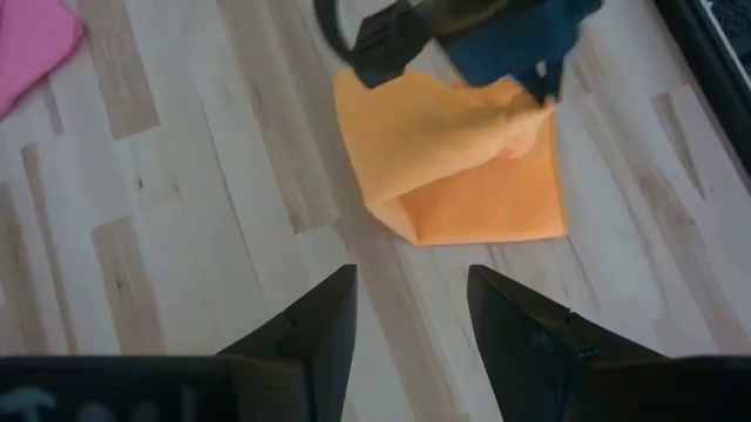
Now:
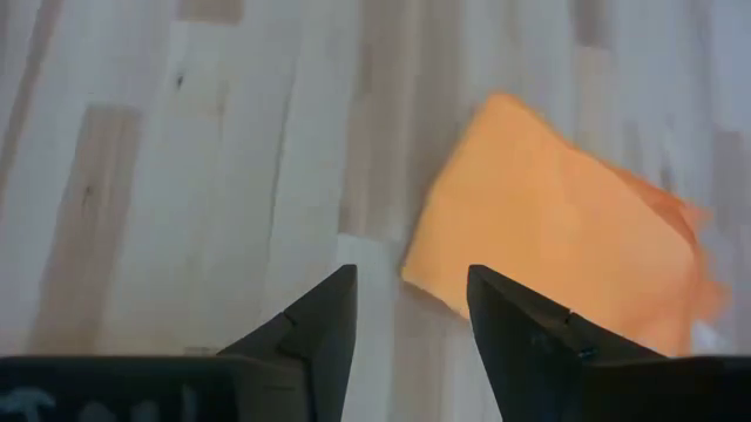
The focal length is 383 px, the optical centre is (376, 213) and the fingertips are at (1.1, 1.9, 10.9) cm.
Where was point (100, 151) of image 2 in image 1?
[113, 256]
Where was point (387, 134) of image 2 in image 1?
[297, 145]
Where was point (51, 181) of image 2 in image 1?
[93, 289]
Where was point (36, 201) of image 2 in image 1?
[91, 305]
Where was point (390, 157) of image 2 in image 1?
[307, 161]
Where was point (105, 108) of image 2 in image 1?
[102, 226]
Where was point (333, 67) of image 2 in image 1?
[237, 118]
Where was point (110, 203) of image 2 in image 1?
[137, 285]
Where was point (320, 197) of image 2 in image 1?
[272, 215]
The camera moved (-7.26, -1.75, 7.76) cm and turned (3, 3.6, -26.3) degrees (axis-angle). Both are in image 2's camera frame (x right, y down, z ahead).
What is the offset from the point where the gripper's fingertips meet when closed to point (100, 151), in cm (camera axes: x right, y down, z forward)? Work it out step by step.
Same point in image 1: (113, 256)
Lens distortion: small
Without the rotation = (113, 256) rotated by (-3, -3.6, 26.3) degrees = (81, 146)
Parallax in x = 81 - 100 = -19 px
Pixels from centre = 81 - 376 = -295 px
Depth = (focal length * move right - pixels from centre * move ahead) / parallax = (383 * (-7.26) - (-295) * 7.76) / (-19) = (-2780.58 - (-2289.2)) / (-19) = -491.38 / (-19) = 25.9 cm
Right of the camera: about -19.0 cm
Down from the camera: about -4.2 cm
Offset = (right, down, depth) - fingertips = (-19.0, -4.2, 25.9) - (1.1, 1.9, 10.9) = (-20.1, -6.1, 15.0) cm
Between the fingers? no
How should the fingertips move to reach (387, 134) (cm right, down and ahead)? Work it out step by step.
Same point in image 1: (297, 145)
Lens distortion: small
Without the rotation = (297, 145) rotated by (-3, -3.6, 26.3) degrees = (307, 131)
Parallax in x = 307 - 387 = -80 px
Pixels from centre = 307 - 376 = -69 px
Depth = (focal length * move right - pixels from centre * move ahead) / parallax = (383 * (-7.26) - (-69) * 7.76) / (-80) = (-2780.58 - (-535.44)) / (-80) = -2245.14 / (-80) = 28.1 cm
Right of the camera = (x - centre x) * depth / focal length = (387 - 376) * 28.1 / 383 = 0.8 cm
Down from the camera = (y - centre y) * depth / focal length = (134 - 213) * 28.1 / 383 = -5.8 cm
Offset = (right, down, depth) - fingertips = (0.8, -5.8, 28.1) - (1.1, 1.9, 10.9) = (-0.3, -7.7, 17.2) cm
Between the fingers? no
